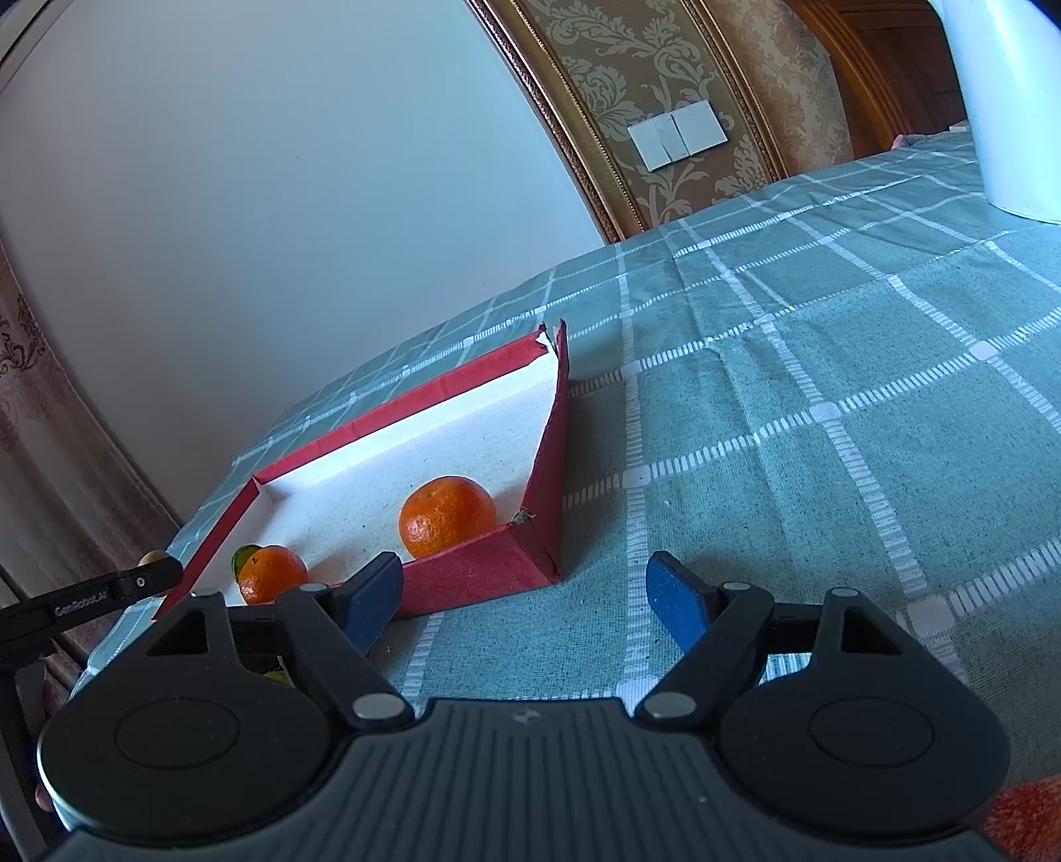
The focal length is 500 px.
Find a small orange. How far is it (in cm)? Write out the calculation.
Position in the image: (451, 510)
Opposite edges: (399, 530), (488, 494)
Size in pixels = √((488 - 399)² + (530 - 494)²) = 96 px
Real size ≈ 4.4 cm
Distance = focal length · real size / size in pixels = 500 · 4.4 / 96 = 22.9 cm
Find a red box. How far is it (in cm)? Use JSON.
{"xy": [491, 420], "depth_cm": 33.4}
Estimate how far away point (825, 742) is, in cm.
4.3
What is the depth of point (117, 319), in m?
0.844
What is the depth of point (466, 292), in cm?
90.2
